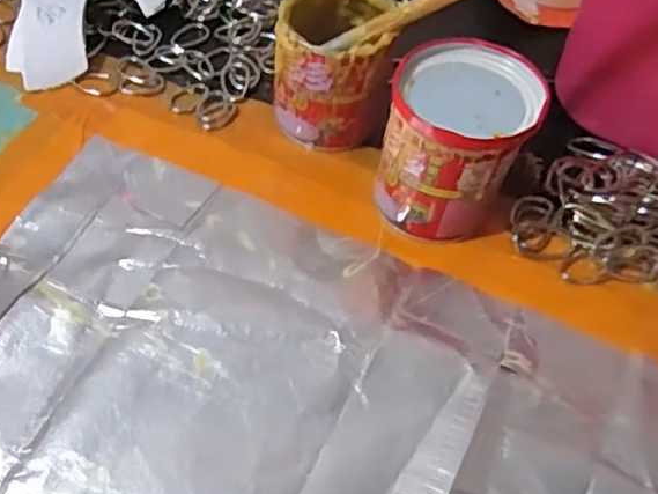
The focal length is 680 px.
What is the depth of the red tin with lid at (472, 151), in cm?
34.6
